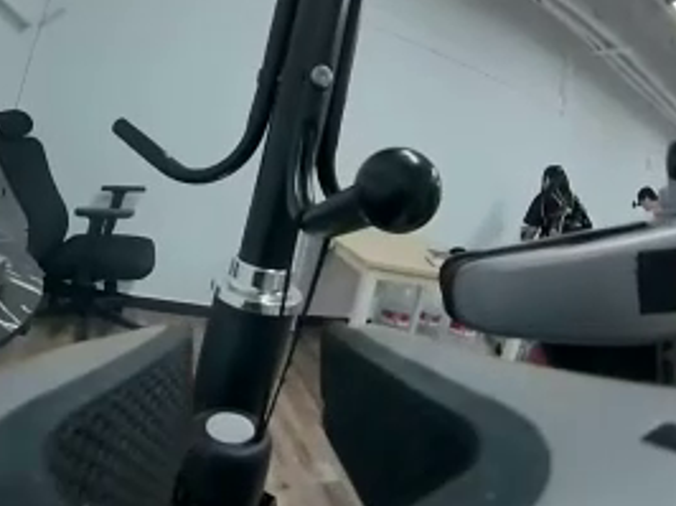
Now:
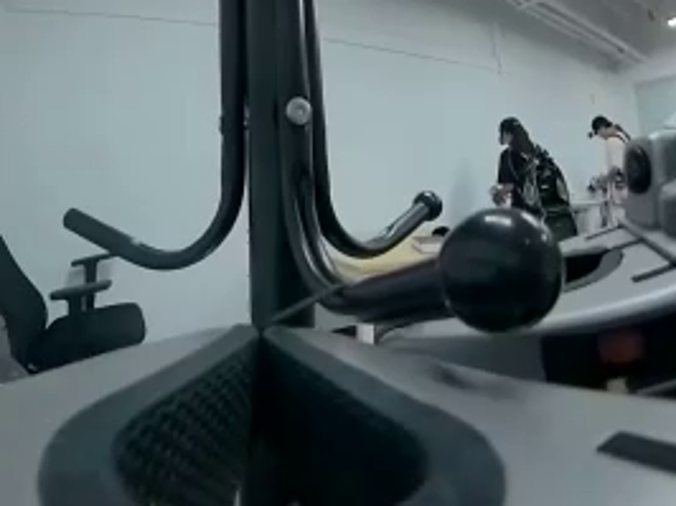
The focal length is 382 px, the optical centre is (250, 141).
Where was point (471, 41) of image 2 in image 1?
[541, 74]
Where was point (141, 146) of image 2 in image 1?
[192, 94]
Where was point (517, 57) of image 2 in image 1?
[583, 102]
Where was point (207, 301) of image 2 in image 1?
[216, 255]
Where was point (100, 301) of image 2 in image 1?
[119, 228]
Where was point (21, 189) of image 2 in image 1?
[70, 106]
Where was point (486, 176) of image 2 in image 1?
[516, 213]
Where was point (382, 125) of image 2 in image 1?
[430, 134]
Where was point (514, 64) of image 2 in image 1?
[578, 109]
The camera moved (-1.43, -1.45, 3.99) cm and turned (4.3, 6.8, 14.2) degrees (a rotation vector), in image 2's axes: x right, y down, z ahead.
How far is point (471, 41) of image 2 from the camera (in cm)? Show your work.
In image 1: (541, 74)
Lens distortion: too large to triangulate
Depth by eye ≈ 328.7 cm
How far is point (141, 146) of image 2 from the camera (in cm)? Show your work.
In image 1: (192, 94)
Lens distortion: small
Corrected for the turn = (192, 94) rotated by (-4.3, -6.8, -14.2) degrees = (139, 143)
Disparity in y = 143 − 146 = -3 px, too small to triangulate
Depth by eye ≈ 210.6 cm
